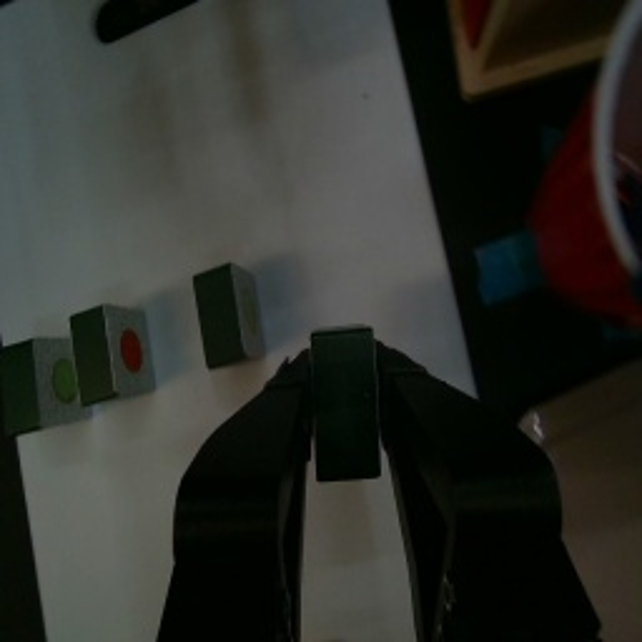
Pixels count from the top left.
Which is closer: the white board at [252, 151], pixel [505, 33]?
pixel [505, 33]

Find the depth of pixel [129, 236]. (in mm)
239 millimeters

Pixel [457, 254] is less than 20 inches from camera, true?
yes

